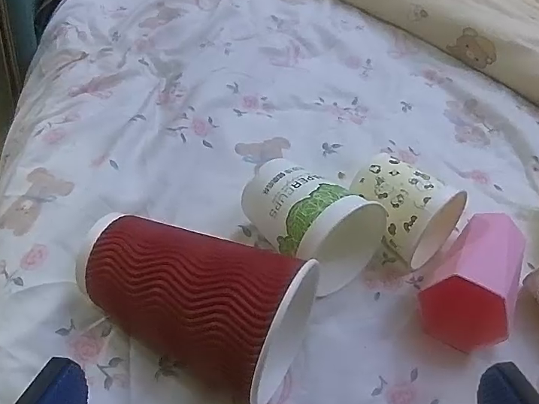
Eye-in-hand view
- If this image were rotated 180 degrees, on which side of the yellow-patterned cup located at (422, 206) would the red ribbed cup located at (222, 307) be, left or right?
= right
- With x set to the yellow-patterned cup located at (422, 206)'s center column, would img[:, :x] contain the red ribbed cup located at (222, 307)'s center?
= yes
